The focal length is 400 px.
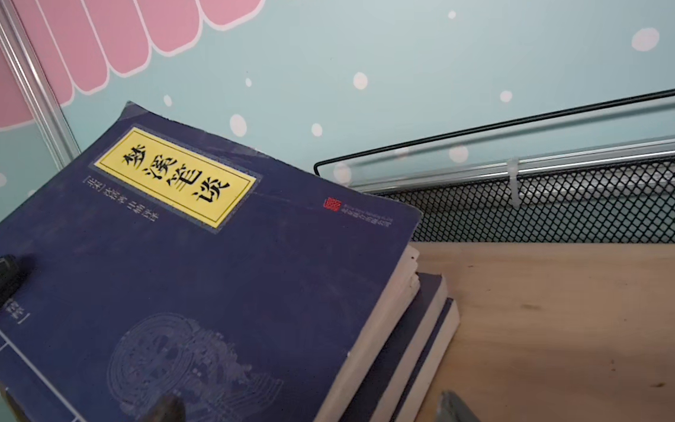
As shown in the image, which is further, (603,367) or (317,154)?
(317,154)

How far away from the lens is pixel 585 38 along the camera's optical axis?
31.4 centimetres

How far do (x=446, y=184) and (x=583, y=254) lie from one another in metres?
0.167

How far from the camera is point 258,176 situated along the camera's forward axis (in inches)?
7.22

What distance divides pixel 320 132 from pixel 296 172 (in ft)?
0.922

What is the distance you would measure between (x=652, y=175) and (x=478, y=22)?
6.65 inches

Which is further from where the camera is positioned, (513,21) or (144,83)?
(144,83)

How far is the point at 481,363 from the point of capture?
167 mm

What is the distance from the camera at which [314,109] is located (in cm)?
44.7

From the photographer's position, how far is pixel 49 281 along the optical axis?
16.1cm

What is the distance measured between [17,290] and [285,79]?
346 millimetres

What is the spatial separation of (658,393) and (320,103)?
1.210 ft

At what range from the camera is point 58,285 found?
0.160m

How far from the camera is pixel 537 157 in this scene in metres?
0.340

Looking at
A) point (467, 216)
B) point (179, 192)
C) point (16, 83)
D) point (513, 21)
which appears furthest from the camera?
point (16, 83)

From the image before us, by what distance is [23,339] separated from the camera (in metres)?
0.146

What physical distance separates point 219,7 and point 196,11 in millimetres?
36

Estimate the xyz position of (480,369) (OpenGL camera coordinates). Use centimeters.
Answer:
(5.6, -5.9, -16.5)

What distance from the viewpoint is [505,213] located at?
1.165ft

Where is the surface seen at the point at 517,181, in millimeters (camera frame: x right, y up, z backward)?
(144, 23, -332)

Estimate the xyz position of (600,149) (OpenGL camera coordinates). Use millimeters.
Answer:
(201, 45, -320)

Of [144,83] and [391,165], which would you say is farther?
[144,83]

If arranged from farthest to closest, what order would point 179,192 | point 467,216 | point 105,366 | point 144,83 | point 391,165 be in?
point 144,83, point 391,165, point 467,216, point 179,192, point 105,366
